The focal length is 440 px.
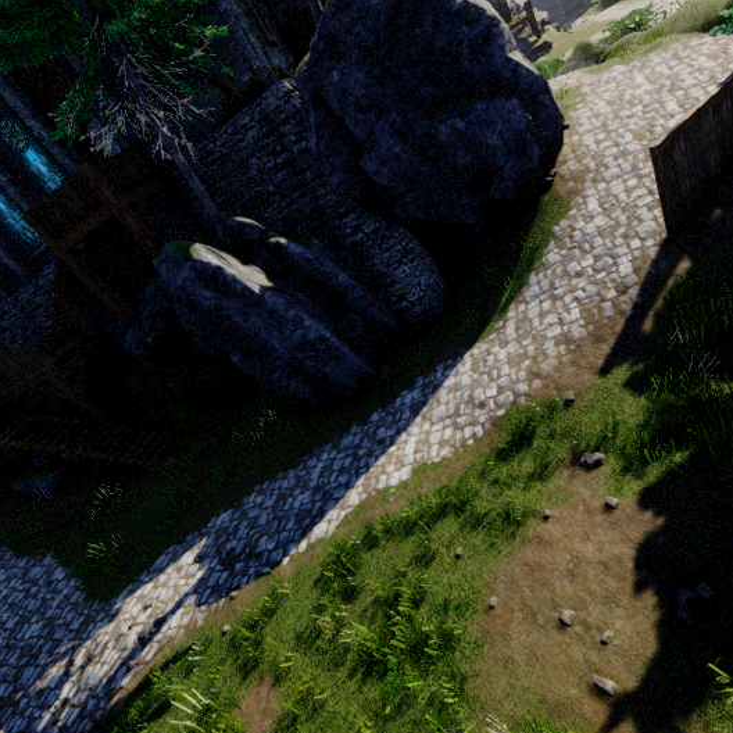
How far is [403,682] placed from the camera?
20.1 feet

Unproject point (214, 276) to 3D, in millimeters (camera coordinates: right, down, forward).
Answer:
(-4012, -2362, 11935)

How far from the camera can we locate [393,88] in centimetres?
1095

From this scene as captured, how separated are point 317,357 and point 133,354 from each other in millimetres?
9630

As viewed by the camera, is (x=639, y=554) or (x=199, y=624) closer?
(x=639, y=554)

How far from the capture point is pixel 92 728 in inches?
350

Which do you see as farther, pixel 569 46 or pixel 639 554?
pixel 569 46

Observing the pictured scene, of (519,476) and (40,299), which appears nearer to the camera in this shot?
(519,476)

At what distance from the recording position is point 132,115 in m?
14.9

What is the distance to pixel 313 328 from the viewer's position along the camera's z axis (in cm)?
1268

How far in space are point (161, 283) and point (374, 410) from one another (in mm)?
10450

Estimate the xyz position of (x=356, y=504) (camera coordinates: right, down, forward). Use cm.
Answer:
(-22, 312, 993)

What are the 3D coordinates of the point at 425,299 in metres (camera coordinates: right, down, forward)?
(1.97, -2.21, 14.66)

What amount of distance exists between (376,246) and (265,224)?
13.4ft

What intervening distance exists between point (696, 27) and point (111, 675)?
2533 cm

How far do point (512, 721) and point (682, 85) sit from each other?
640 inches

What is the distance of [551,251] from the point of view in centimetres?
1175

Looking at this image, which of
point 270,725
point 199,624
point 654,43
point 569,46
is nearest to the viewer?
point 270,725

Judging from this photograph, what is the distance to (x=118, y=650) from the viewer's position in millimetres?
10302

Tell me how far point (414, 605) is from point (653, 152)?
9652 mm

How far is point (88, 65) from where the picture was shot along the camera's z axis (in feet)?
36.2

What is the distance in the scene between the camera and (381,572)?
814 centimetres

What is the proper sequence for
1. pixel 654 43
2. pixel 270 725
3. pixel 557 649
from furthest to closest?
pixel 654 43 → pixel 270 725 → pixel 557 649
